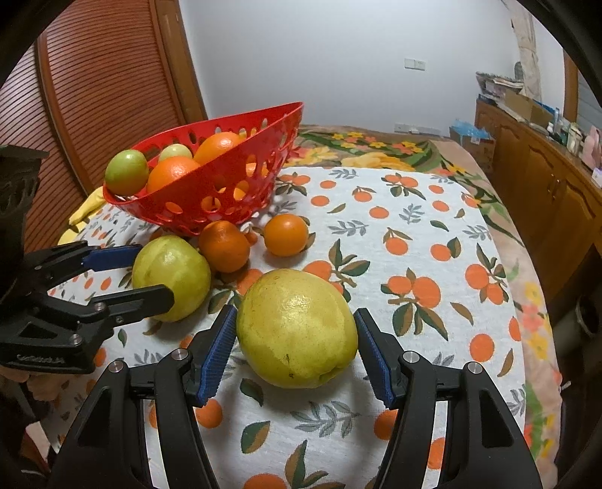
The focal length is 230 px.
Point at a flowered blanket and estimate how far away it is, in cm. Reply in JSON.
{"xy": [345, 148], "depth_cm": 100.2}
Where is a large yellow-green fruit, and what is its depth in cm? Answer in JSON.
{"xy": [295, 325], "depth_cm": 9.0}
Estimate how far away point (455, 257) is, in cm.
16.7
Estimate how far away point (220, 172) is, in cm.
14.9
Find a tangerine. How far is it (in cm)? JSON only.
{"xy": [285, 233], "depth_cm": 18.0}
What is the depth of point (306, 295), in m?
0.099
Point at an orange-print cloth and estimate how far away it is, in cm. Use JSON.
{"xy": [404, 243], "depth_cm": 18.9}
